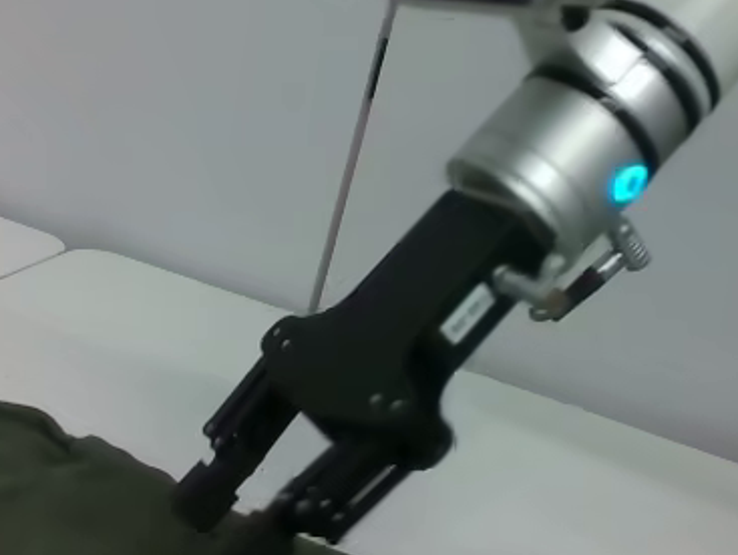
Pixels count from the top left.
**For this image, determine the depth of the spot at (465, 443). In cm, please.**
That's 72.1 centimeters.

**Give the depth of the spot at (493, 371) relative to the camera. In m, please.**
Roughly 0.847 meters.

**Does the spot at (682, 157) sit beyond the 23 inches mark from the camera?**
yes

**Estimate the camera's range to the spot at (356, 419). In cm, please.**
I'd estimate 39.8 centimeters.

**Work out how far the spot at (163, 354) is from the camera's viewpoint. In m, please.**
It's roughly 0.726 meters from the lens.

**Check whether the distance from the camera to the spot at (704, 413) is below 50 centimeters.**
no

